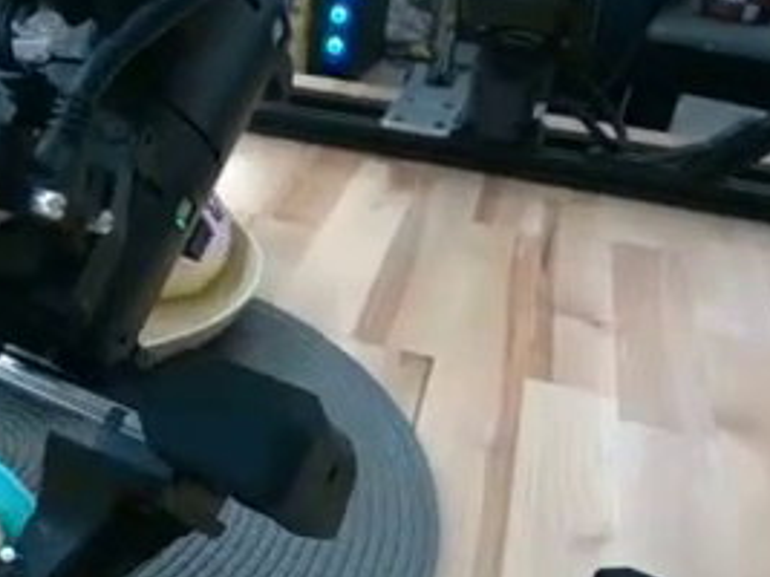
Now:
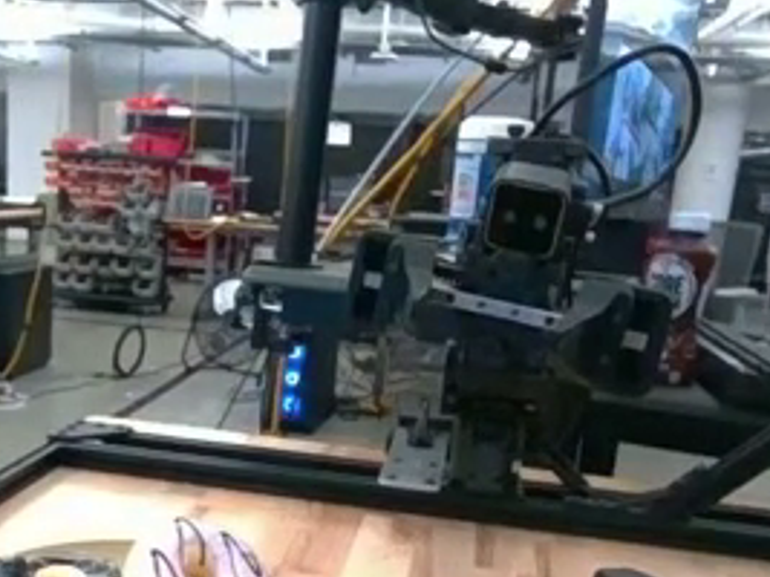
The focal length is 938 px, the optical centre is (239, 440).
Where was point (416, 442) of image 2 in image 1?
[434, 80]
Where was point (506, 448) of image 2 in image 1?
[528, 89]
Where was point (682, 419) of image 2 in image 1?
[744, 63]
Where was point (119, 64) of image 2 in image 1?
out of view
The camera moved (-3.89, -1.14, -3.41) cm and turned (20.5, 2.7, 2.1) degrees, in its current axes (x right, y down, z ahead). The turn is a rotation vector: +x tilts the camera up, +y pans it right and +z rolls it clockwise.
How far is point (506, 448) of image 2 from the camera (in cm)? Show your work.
Match in image 1: (528, 89)
Lens distortion: small
Without the rotation = (528, 89) rotated by (-20.5, -2.7, -2.1) degrees = (457, 433)
Shift in x = 457 - 506 = -49 px
Pixels from centre = 457 - 239 = 218 px
Depth = (focal length * move right - pixels from centre * move ahead) / shift = (938 * (-3.89) - 218 * (-3.41)) / (-49) = (-3648.82 - (-743.38)) / (-49) = -2905.44 / (-49) = 59.3 cm
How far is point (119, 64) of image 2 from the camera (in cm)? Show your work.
Match in image 1: out of view, so can't triangulate
Depth ~ 259.8 cm
